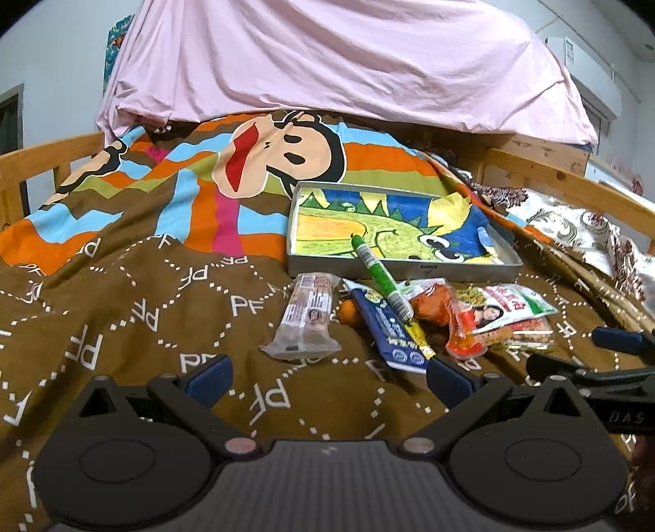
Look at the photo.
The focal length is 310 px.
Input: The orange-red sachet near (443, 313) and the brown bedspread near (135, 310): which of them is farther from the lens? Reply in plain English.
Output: Of the orange-red sachet near (443, 313) and the brown bedspread near (135, 310), the camera is farther from the orange-red sachet.
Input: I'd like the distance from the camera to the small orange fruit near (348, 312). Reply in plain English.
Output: The depth of the small orange fruit near (348, 312) is 29.8 centimetres.
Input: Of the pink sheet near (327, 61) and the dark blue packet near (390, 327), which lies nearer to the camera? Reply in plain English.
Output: When the pink sheet near (327, 61) and the dark blue packet near (390, 327) are compared by distance to the camera, the closer is the dark blue packet.
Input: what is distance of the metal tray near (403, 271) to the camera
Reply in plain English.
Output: The metal tray near (403, 271) sits 38.4 centimetres from the camera.
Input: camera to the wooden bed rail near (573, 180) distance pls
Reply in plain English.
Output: The wooden bed rail near (573, 180) sits 50.3 centimetres from the camera.
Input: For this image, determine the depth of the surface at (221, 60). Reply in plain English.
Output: The surface at (221, 60) has a depth from the camera of 65.9 centimetres.
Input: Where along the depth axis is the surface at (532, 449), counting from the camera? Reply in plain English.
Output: In this image, the depth of the surface at (532, 449) is roughly 4.8 centimetres.
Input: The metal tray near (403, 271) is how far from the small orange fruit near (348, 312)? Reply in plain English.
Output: The segment joining the small orange fruit near (348, 312) and the metal tray near (403, 271) has a length of 12.3 centimetres.
